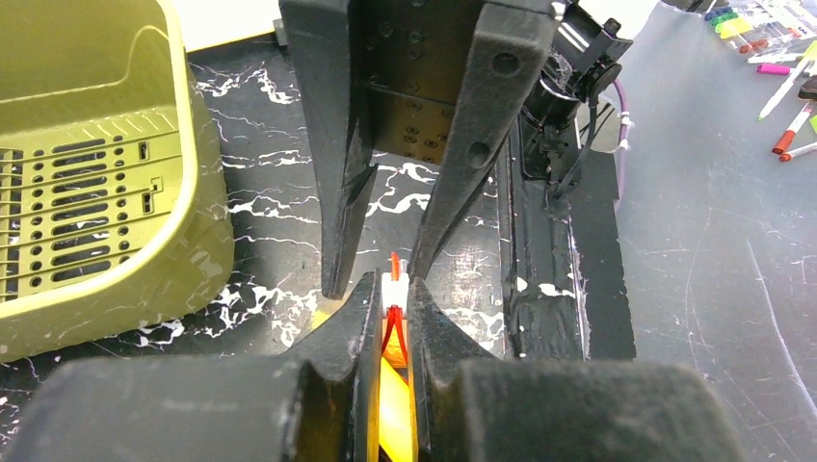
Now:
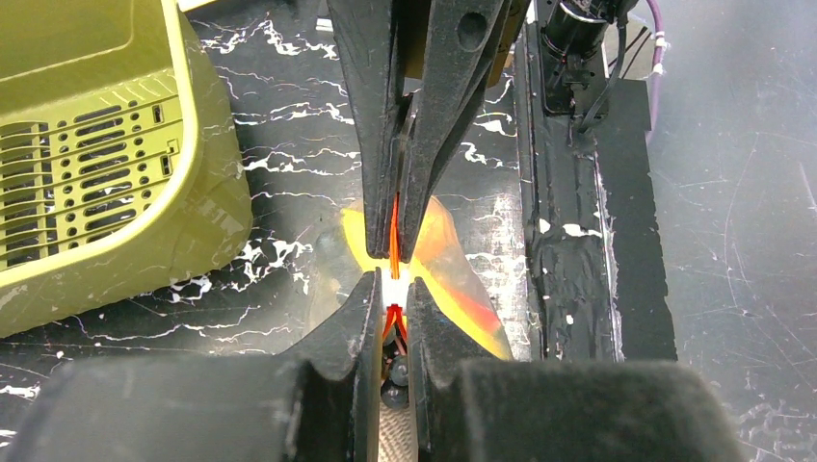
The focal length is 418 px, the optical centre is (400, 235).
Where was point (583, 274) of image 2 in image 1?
[557, 334]
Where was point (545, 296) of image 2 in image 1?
[522, 354]
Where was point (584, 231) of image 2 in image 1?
[558, 291]
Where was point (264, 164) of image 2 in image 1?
[249, 207]
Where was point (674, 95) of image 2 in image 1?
[639, 169]
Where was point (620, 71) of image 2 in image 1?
[591, 144]
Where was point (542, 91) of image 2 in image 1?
[521, 157]
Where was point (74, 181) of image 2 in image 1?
[45, 213]
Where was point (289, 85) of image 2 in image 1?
[279, 132]
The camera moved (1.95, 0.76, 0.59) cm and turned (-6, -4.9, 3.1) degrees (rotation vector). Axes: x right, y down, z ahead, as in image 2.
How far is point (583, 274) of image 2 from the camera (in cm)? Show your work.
Same point in image 1: (557, 334)
Lens distortion: small
Without the rotation = (557, 334) rotated by (6, 4.9, -3.1) degrees = (600, 282)
Disparity in x = 600 - 583 = 17 px
Pixels from centre = 600 - 400 = 200 px
Depth = (focal length * move right - pixels from centre * move ahead) / disparity = (418 * 1.95 - 200 * 0.59) / 17 = (815.1 - 118) / 17 = 697.1 / 17 = 41.0 cm
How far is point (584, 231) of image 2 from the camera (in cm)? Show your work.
Same point in image 1: (558, 291)
Lens distortion: small
Without the rotation = (558, 291) rotated by (6, 4.9, -3.1) degrees = (601, 238)
Disparity in x = 601 - 584 = 17 px
Pixels from centre = 601 - 400 = 201 px
Depth = (focal length * move right - pixels from centre * move ahead) / disparity = (418 * 1.95 - 201 * 0.59) / 17 = (815.1 - 118.59) / 17 = 696.51 / 17 = 41.0 cm
